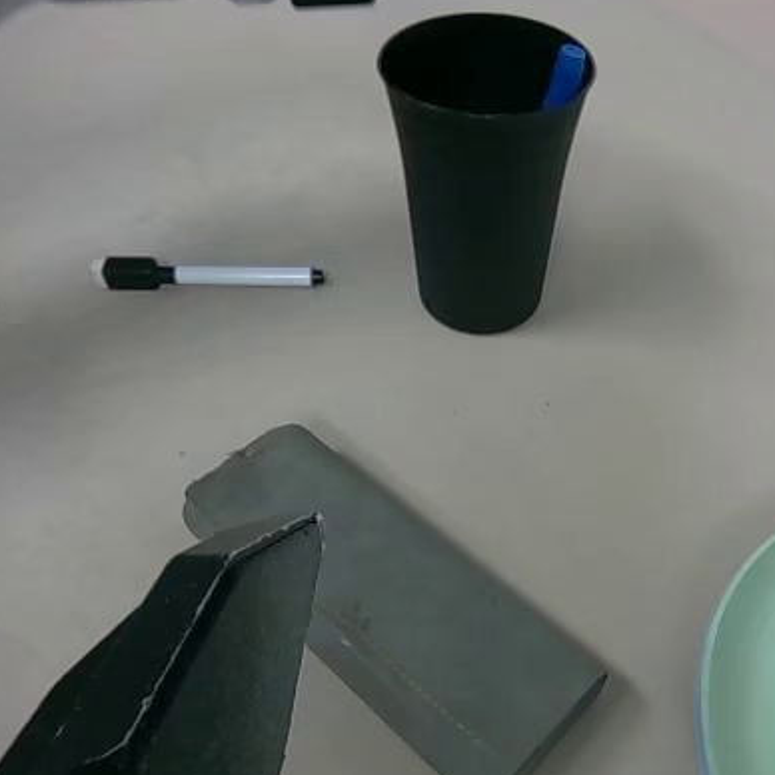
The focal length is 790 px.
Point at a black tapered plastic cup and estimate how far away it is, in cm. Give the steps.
Position in the image: (468, 76)
Edge pixels: (477, 15), (531, 314)
Apparent size = √((531 − 477)² + (314 − 15)²) = 304 px
Real size ≈ 12.3 cm
Depth = focal length × real size / apparent size = 790 × 12.3 / 304 = 32.0 cm
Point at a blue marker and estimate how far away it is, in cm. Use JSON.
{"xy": [570, 62], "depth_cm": 29.9}
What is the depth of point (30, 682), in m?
0.252
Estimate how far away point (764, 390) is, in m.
0.346
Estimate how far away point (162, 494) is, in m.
0.295
